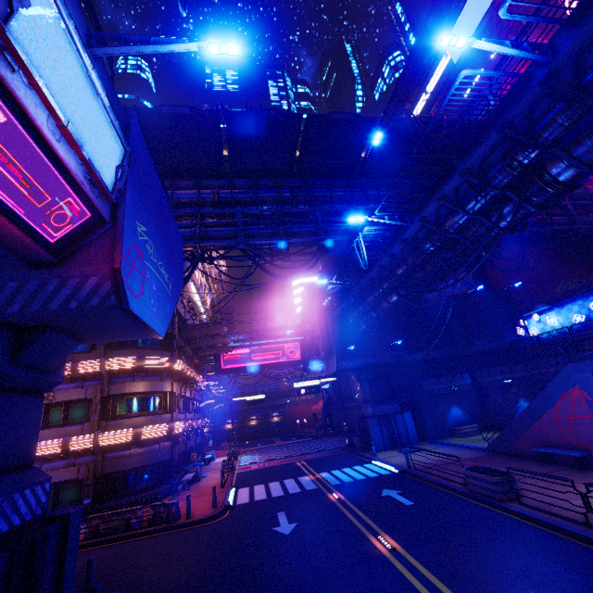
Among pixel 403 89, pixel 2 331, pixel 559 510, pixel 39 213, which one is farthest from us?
pixel 403 89

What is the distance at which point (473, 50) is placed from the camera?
34188 millimetres

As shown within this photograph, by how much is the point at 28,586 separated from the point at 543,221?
31092 mm

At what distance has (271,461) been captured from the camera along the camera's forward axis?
29.5 m

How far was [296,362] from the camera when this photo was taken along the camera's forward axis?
47.2 meters

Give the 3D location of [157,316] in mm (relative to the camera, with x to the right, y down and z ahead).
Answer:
(-4570, 657, 9781)

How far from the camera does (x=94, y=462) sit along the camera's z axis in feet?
61.1

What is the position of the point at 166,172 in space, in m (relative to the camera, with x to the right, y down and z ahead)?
(-7.94, -7.55, 18.09)

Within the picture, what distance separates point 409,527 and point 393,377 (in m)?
19.7

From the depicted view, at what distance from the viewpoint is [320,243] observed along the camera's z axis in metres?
18.5

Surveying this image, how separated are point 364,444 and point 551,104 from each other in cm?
2643

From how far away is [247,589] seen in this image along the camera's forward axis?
8609 mm

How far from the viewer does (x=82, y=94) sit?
5.54m

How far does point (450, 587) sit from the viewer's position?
24.3ft

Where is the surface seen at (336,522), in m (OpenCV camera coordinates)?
(1.70, 9.49, 12.48)

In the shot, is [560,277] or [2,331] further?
[560,277]

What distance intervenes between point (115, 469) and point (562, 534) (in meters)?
22.0

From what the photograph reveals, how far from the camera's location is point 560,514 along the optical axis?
9859 millimetres

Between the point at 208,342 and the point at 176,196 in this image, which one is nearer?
the point at 176,196

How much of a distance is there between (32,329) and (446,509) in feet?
51.8

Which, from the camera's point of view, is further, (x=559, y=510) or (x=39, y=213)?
(x=559, y=510)

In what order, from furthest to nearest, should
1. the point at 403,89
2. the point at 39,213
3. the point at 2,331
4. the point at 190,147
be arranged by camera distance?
the point at 403,89
the point at 190,147
the point at 2,331
the point at 39,213

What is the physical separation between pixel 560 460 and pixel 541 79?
17.3 metres
